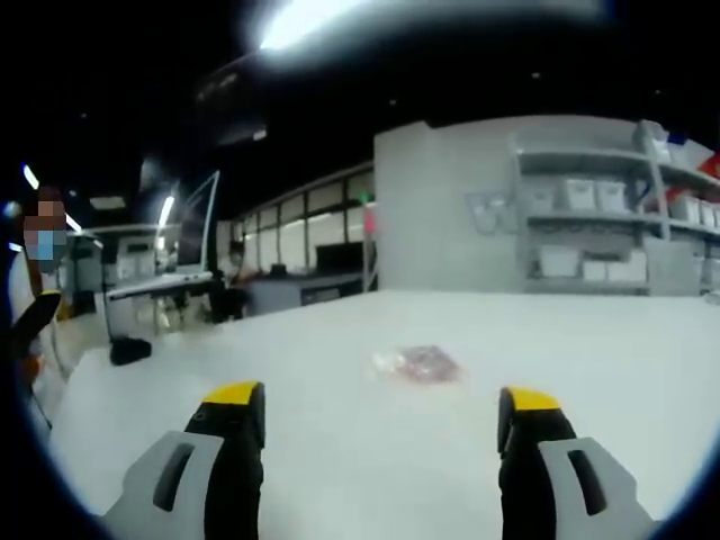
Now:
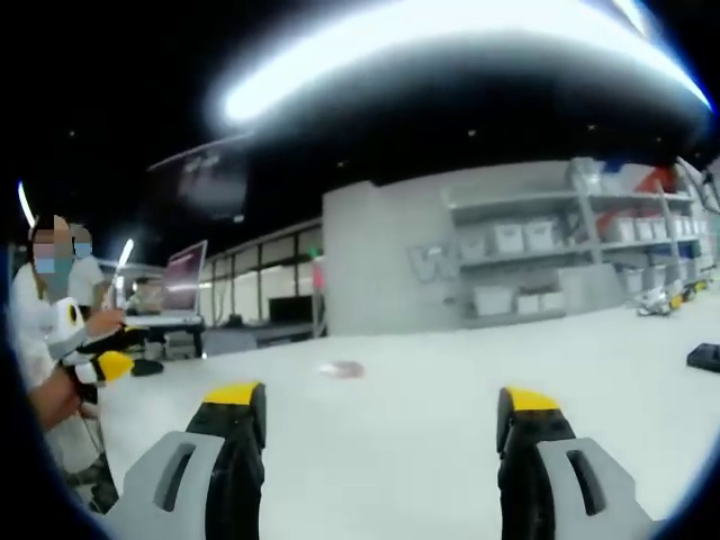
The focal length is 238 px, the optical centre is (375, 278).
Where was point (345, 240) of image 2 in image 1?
[400, 183]
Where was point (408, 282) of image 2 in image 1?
[469, 232]
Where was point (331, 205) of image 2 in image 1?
[383, 147]
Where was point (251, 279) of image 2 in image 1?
[297, 228]
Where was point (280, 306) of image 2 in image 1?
[328, 254]
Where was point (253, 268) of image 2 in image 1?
[300, 216]
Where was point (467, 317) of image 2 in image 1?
[530, 276]
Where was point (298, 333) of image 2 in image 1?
[347, 282]
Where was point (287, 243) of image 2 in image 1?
[335, 189]
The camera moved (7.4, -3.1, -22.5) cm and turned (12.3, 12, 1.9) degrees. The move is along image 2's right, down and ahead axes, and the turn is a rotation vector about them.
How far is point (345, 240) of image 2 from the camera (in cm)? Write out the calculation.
In image 1: (400, 183)
Lens distortion: small
With the camera's turn undone = (400, 183) rotated by (-12.3, -12, -1.9) degrees = (348, 238)
Disparity in x = 348 − 345 = 3 px, too small to triangulate
Depth ≈ 305.2 cm
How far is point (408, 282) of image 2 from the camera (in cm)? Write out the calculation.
In image 1: (469, 232)
Lens distortion: small
With the camera's turn undone = (469, 232) rotated by (-12.3, -12, -1.9) degrees = (413, 283)
Disparity in x = 413 − 408 = 5 px, too small to triangulate
Depth ≈ 283.7 cm
